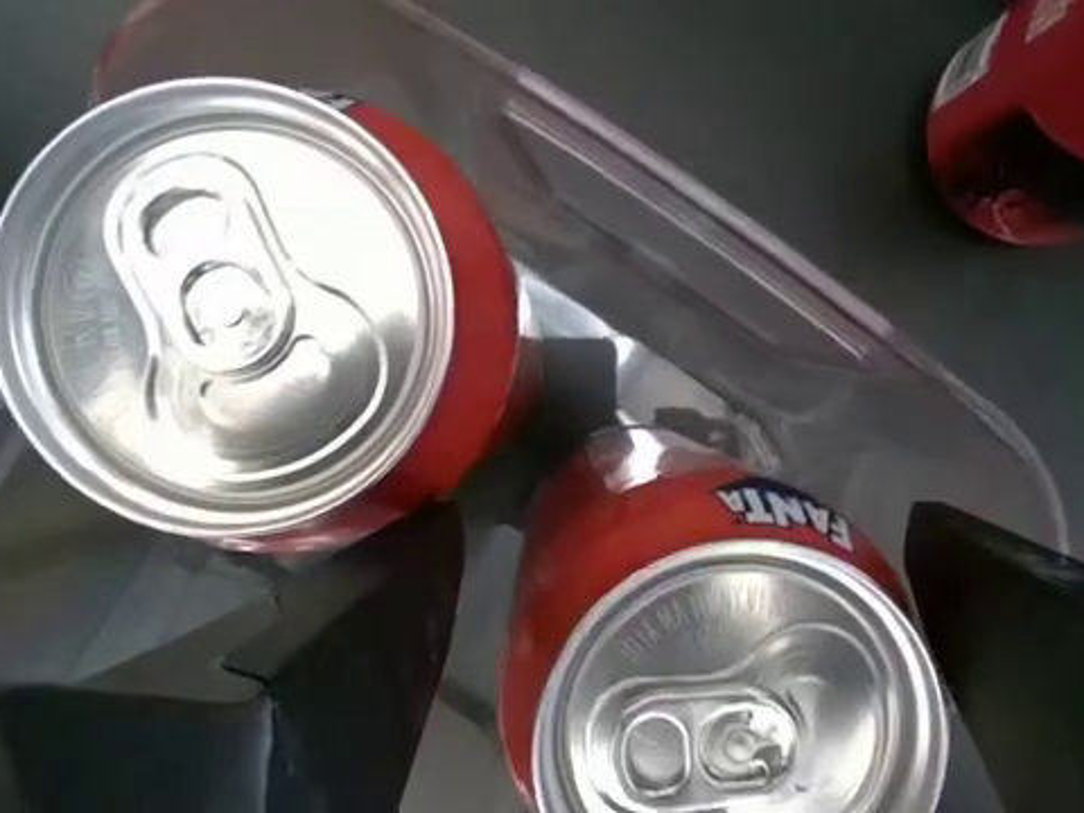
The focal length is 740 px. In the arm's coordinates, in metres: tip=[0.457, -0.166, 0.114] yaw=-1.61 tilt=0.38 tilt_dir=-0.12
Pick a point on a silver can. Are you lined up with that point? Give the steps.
Silver can: at (746, 698)
Where the gripper would land: (687, 531)
Gap right in the image ≈ 0.005 m
Gap up in the image ≈ -0.017 m
Image right, in the arm's axes = (cos(yaw), sin(yaw)) = (cos(-1.61), sin(-1.61)) = (-0.039, -0.999)
Image up, in the arm's axes = (-sin(yaw), cos(yaw)) = (0.999, -0.039)
Move = gap right × image right + gap up × image up = 0.005 × (-0.039, -0.999) + (-0.017) × (0.999, -0.039) = (-0.017, -0.004) m
Target = tip + move = (0.457, -0.166) + (-0.017, -0.004) = (0.440, -0.170) m
Distance to move = √((-0.017)² + (-0.004)²) = 0.017 m
Lined up (within 0.02 m)? 0.017 < 0.02, so yes
